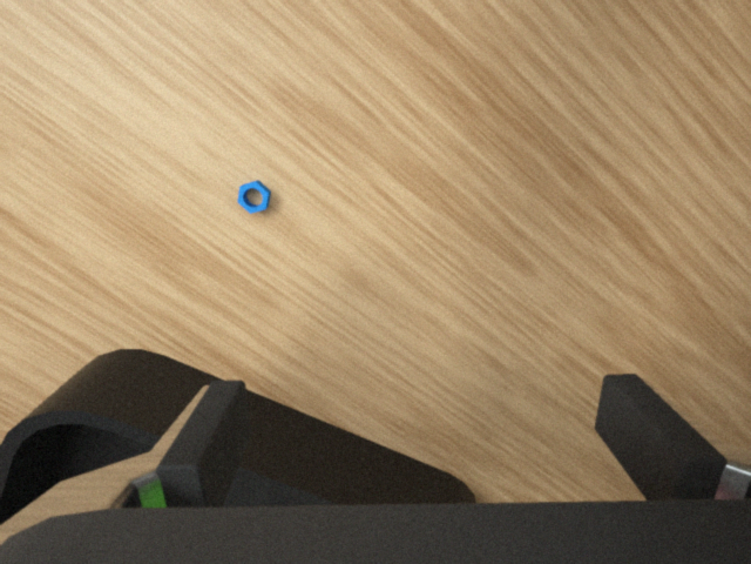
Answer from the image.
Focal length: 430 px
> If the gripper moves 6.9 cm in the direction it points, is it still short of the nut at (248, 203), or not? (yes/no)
Yes
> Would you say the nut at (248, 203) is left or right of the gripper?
left
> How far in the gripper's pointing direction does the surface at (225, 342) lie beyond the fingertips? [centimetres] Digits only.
11.9
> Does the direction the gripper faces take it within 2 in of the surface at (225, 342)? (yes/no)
No
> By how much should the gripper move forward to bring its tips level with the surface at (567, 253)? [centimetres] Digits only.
12.1
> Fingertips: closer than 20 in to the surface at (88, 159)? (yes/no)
Yes
